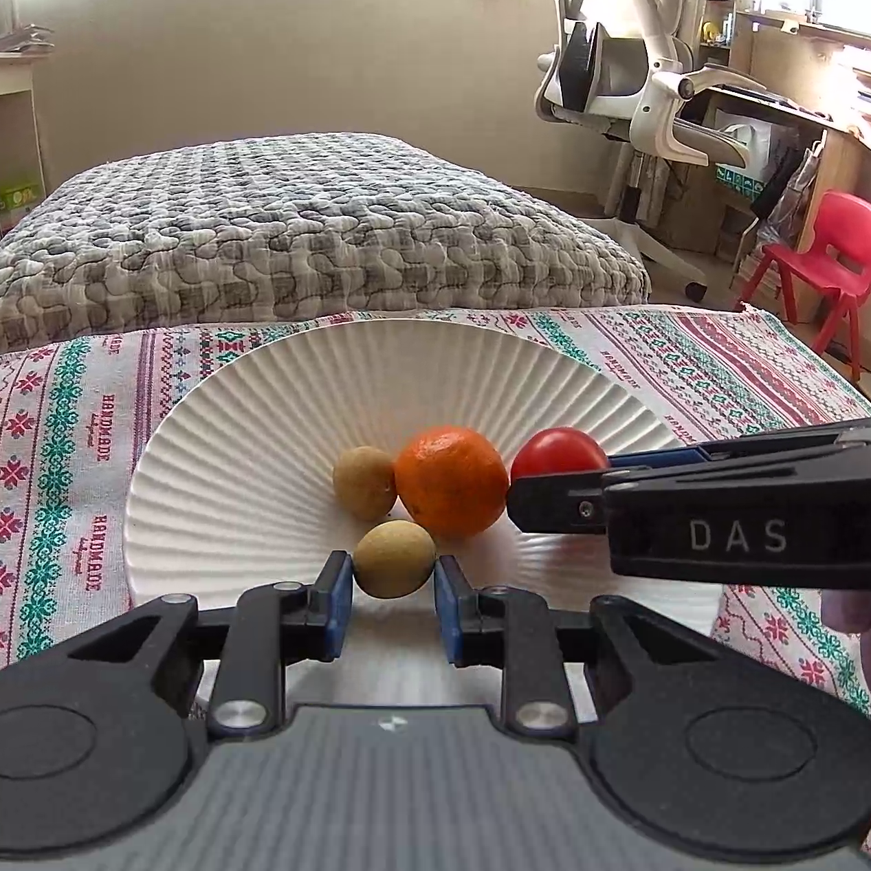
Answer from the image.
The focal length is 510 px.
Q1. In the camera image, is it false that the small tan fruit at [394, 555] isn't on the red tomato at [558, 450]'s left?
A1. yes

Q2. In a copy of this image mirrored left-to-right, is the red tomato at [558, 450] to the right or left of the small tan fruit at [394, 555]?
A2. left

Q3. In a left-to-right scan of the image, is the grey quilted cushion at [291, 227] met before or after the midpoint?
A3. before

